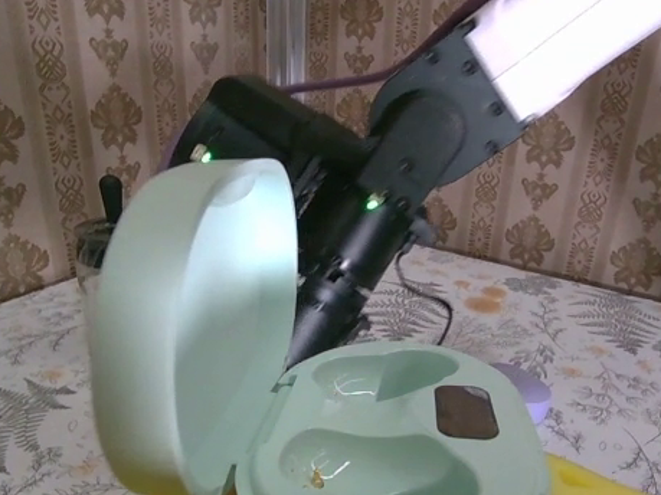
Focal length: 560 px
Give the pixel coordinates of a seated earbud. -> I can't see the seated earbud here.
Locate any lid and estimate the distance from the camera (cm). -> 195,325, 7 centimetres
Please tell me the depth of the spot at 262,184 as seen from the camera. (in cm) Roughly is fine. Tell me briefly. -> About 9 centimetres from the camera.
